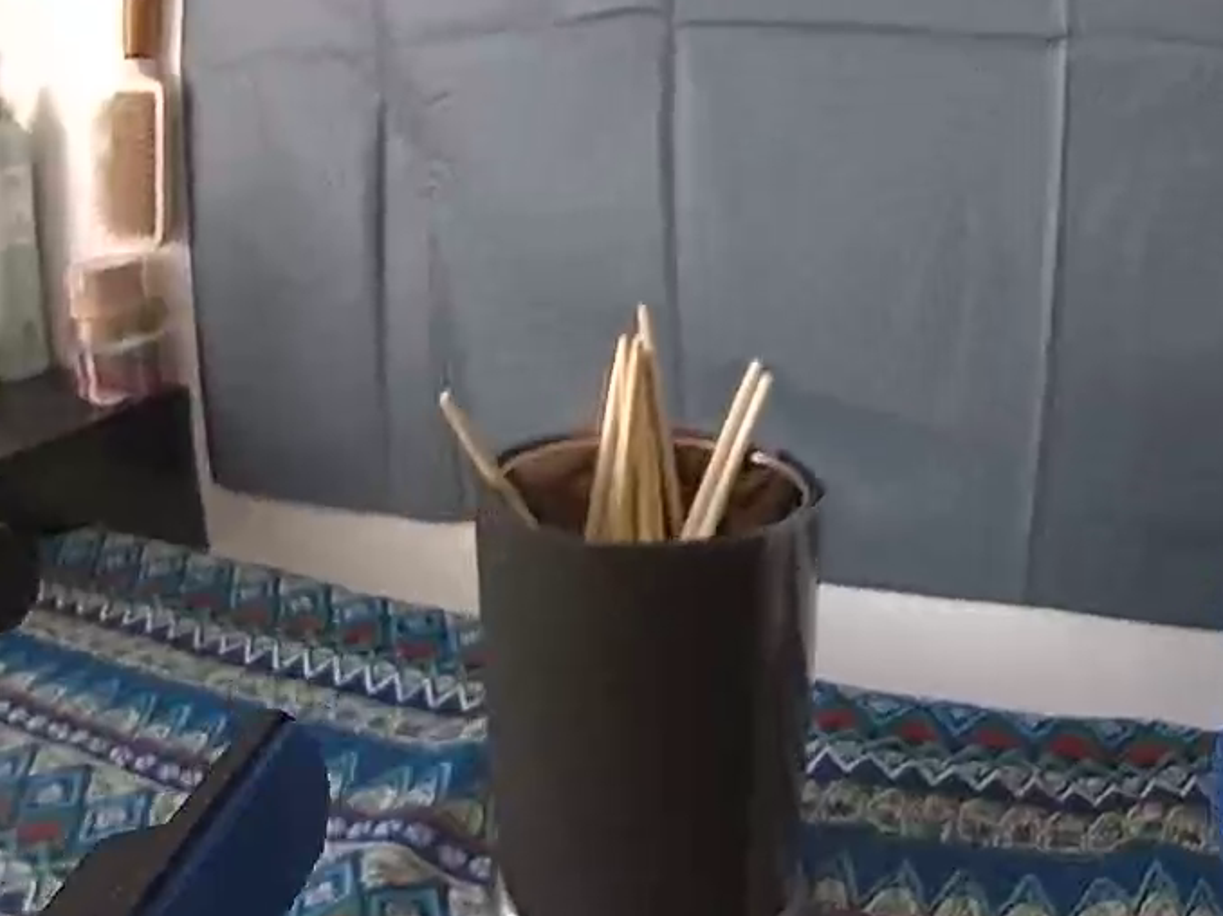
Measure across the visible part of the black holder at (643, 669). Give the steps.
Physical span ≈ 9.8 cm
Edges: (487, 700), (809, 717)
Span in pixels = √((809 - 487)² + (717 - 700)²) = 322 px
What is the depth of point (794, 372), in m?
0.600
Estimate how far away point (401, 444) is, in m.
0.694
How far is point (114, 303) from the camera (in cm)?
69.7
